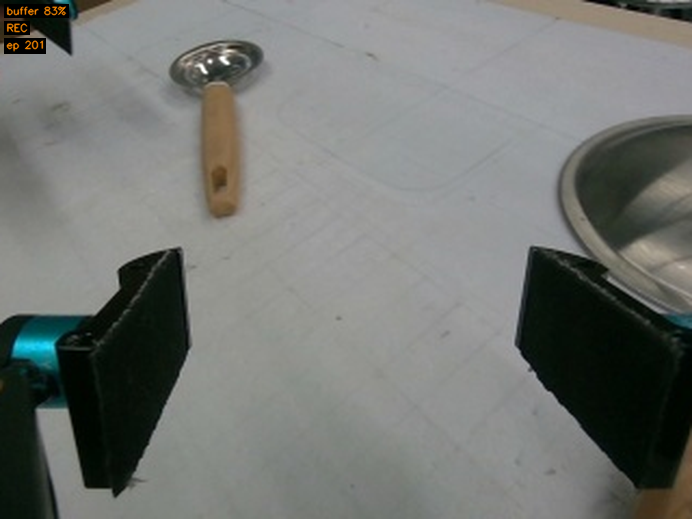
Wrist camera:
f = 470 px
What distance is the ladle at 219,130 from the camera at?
28.4cm
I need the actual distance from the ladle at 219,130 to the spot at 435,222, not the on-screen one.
14.4cm
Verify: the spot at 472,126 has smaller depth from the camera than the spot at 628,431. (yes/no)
no
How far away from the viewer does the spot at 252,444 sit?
17.0cm
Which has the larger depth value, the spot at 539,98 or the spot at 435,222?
the spot at 539,98
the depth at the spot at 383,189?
26.0cm
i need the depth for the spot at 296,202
25.9cm
